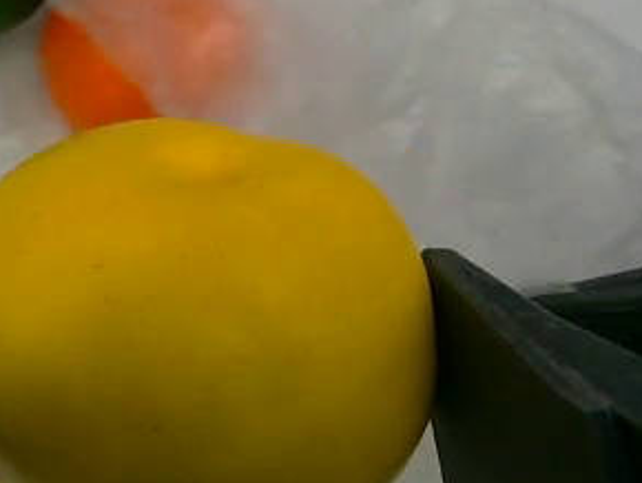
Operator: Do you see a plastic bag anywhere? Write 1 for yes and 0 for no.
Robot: 1
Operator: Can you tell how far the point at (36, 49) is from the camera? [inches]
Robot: 13.2
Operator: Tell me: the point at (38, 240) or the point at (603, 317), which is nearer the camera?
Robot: point at (38, 240)
